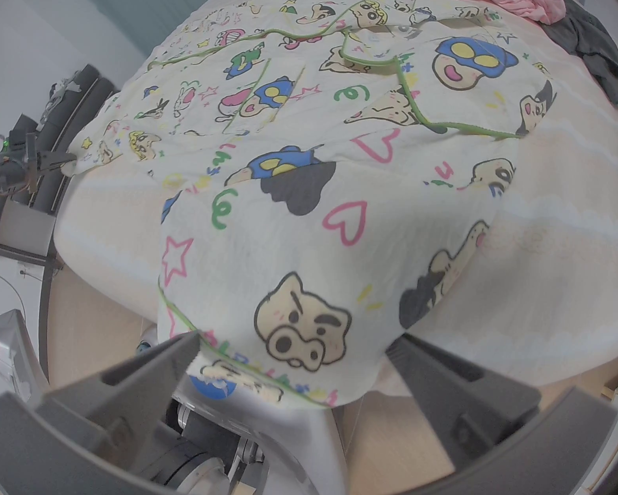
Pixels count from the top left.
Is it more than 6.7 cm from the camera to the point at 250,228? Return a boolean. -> true
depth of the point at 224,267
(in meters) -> roughly 0.088 m
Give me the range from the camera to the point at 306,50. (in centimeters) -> roughly 13.6 cm
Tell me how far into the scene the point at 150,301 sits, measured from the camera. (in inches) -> roughly 4.6 in
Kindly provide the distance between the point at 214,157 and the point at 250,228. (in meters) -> roughly 0.065 m
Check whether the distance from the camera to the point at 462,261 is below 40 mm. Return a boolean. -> false
